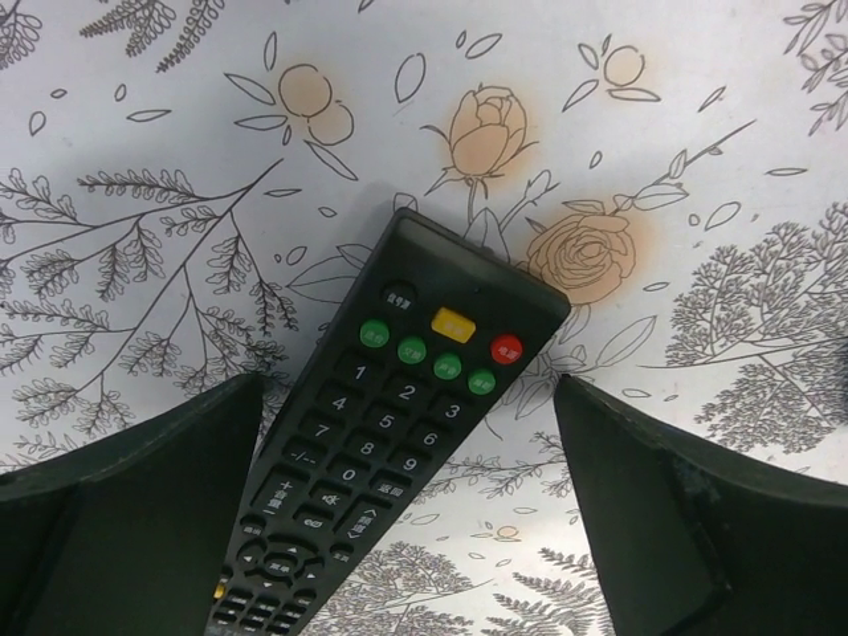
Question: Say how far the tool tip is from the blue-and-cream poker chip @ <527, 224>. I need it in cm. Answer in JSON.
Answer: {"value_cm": null}

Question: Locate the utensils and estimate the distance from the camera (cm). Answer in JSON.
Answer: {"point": null, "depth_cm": null}

